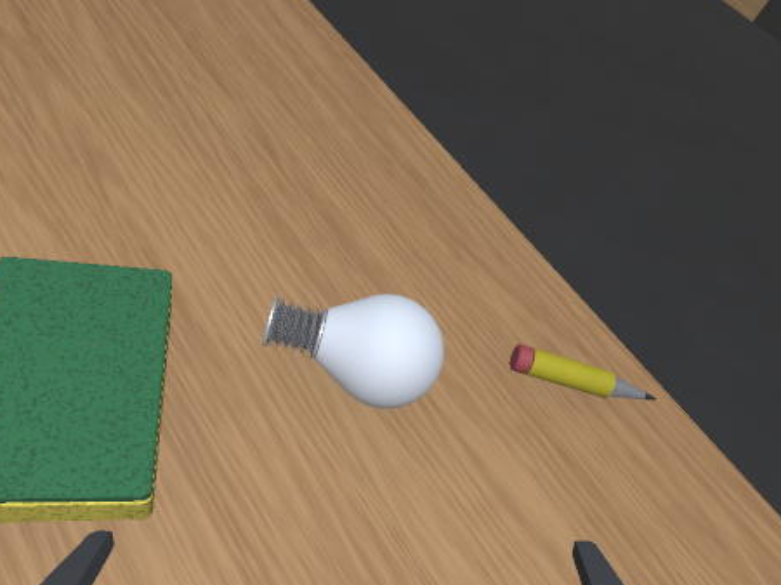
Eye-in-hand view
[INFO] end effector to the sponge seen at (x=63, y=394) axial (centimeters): 12.3
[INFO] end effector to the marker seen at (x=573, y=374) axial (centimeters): 21.9
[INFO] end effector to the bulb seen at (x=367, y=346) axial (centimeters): 15.9
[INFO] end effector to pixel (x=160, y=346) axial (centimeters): 15.3
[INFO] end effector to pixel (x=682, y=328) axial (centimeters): 29.9
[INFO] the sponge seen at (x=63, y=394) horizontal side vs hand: left
